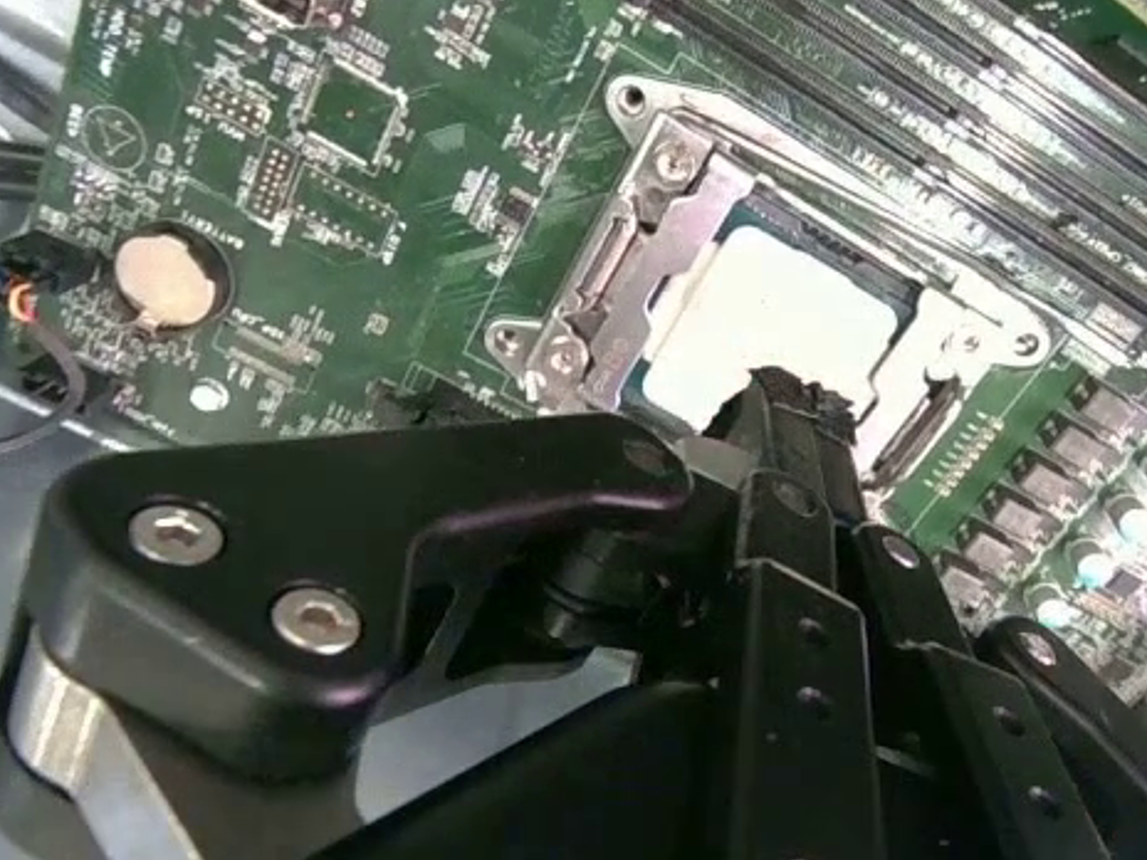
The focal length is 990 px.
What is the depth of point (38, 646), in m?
0.068
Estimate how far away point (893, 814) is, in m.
0.085
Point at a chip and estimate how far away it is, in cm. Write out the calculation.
Pixel: (757, 317)
Opposite edges: (665, 296), (866, 397)
Span in the image = sqrt((866 - 665)^2 + (397 - 296)^2) = 225 px
True span: about 4.6 cm
Depth = focal length * true span / span in the image = 990 * 4.6 / 225 = 20.2 cm
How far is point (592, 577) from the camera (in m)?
0.106
